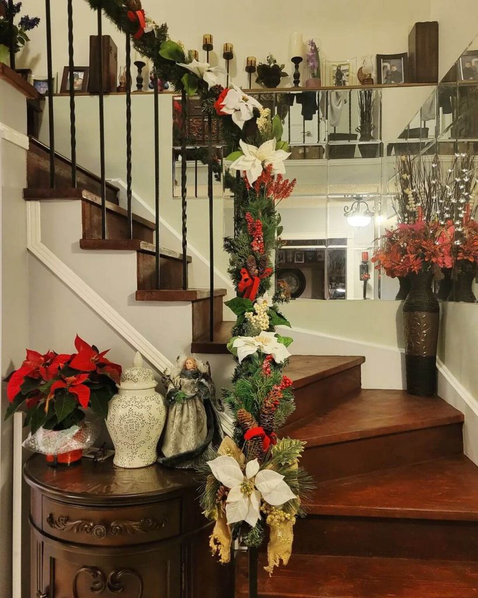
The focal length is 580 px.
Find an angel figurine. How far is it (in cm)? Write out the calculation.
Location: (189, 414)
Endpoints: (184, 468), (195, 357)
Span in pixels = sqrt((195 - 184)^2 + (468 - 357)^2) = 112 px
Physical span ≈ 34.1 cm
Distance from the camera = focal length * physical span / span in pixels = 580 * 34.1 / 112 = 176.6 cm
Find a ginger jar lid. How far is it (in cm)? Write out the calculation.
Location: (137, 376)
Endpoints: (118, 388), (152, 369)
Span in pixels = sqrt((152 - 118)^2 + (388 - 369)^2) = 39 px
Physical span ≈ 11.7 cm
Distance from the camera = focal length * physical span / span in pixels = 580 * 11.7 / 39 = 174.0 cm
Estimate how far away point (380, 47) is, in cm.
324.7
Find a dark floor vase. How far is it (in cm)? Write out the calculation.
Location: (421, 334)
Endpoints: (421, 273), (421, 396)
Span in pixels = 396 - 273 = 123 px
Physical span ≈ 54.0 cm
Distance from the camera = focal length * physical span / span in pixels = 580 * 54.0 / 123 = 254.6 cm
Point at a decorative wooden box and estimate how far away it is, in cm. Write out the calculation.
Location: (424, 52)
Endpoints: (422, 82), (424, 21)
Span in pixels = sqrt((424 - 422)^2 + (82 - 21)^2) = 61 px
Physical span ≈ 31.1 cm
Distance from the camera = focal length * physical span / span in pixels = 580 * 31.1 / 61 = 295.7 cm
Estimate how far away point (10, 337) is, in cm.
189.2
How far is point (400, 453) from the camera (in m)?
2.117
